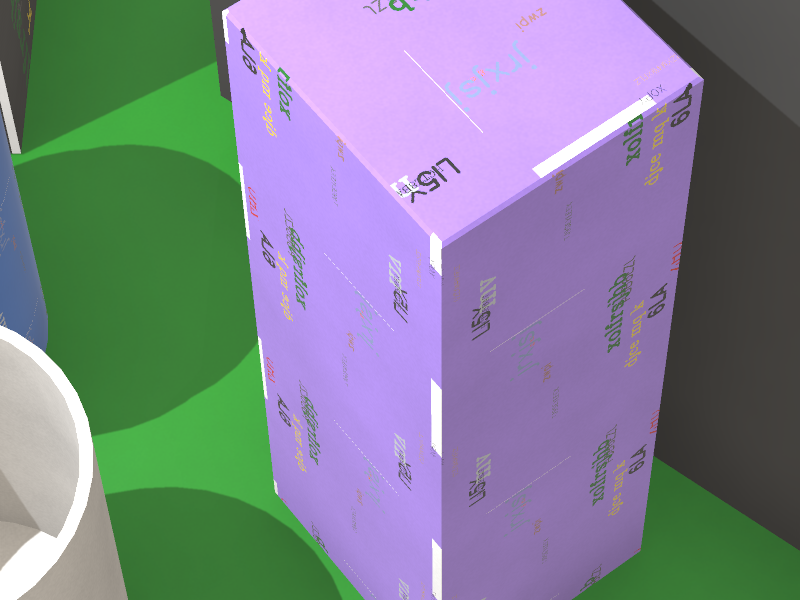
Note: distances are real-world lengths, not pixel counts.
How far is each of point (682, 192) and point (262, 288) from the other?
110 mm

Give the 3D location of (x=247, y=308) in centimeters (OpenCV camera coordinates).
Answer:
(-4.2, 0.2, 74.7)

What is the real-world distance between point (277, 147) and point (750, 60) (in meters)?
0.100

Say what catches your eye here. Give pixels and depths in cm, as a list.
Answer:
- box (462, 279): 52.7 cm

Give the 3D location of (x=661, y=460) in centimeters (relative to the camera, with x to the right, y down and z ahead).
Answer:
(6.9, 4.3, 72.0)

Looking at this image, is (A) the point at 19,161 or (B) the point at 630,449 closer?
(B) the point at 630,449

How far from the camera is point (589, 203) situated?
0.539m

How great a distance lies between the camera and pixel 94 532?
0.612 m

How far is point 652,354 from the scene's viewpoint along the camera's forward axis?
2.020 feet

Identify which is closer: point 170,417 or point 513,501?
point 513,501

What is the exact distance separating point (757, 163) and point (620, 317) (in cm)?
4.5

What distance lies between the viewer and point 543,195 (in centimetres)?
52.4

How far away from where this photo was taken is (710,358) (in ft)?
2.178

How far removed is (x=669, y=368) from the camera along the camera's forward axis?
681mm

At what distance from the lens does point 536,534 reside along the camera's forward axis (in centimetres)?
64.9

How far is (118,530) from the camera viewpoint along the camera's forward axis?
71.1cm

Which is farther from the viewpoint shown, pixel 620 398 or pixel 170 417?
pixel 170 417

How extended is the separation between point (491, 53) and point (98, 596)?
6.83 inches
